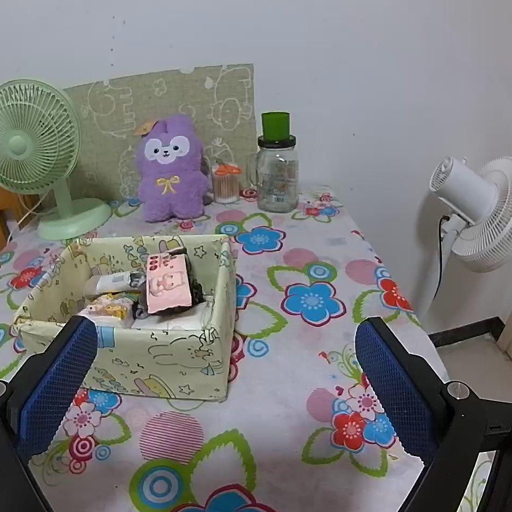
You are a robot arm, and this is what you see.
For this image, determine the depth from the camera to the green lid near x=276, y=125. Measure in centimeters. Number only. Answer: 55.7
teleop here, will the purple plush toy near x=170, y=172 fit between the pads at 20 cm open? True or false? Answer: True.
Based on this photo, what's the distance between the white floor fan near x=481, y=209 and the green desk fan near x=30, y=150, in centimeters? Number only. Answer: 89.6
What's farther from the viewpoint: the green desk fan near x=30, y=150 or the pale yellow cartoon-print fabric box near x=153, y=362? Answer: green desk fan
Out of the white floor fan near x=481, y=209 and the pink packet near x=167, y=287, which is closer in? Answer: pink packet
